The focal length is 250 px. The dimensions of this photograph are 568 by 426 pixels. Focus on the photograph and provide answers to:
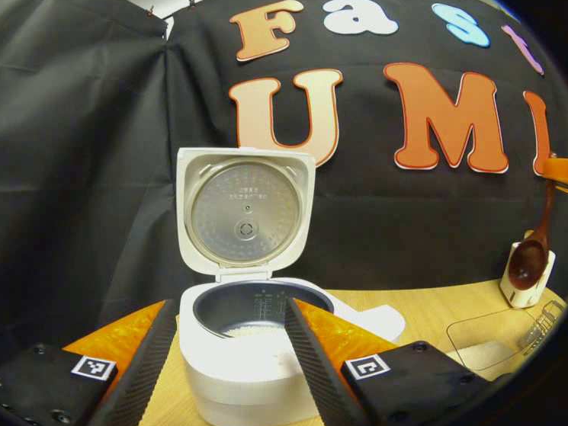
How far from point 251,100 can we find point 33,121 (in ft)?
2.035

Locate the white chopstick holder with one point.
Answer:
(526,288)

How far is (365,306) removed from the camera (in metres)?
0.606

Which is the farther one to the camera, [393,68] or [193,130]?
[193,130]

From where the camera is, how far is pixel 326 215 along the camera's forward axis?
2.112ft

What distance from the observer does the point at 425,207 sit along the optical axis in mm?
552

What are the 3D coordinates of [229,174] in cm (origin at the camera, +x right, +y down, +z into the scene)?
(-8.7, -7.1, 38.0)

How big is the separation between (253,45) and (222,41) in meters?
0.159

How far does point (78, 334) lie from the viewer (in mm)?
428

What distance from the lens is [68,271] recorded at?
0.436m

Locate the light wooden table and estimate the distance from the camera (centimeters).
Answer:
(412, 302), 58.1 centimeters

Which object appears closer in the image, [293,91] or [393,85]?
[393,85]

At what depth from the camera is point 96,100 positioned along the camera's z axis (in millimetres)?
484

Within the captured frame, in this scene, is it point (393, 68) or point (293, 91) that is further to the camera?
point (293, 91)

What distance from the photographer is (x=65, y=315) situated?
15.83 inches

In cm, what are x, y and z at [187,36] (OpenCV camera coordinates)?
(-35.6, -86.9, 72.7)

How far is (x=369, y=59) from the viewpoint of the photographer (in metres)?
0.508

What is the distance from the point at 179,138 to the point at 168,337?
32.00 inches

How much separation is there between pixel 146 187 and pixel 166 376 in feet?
2.060
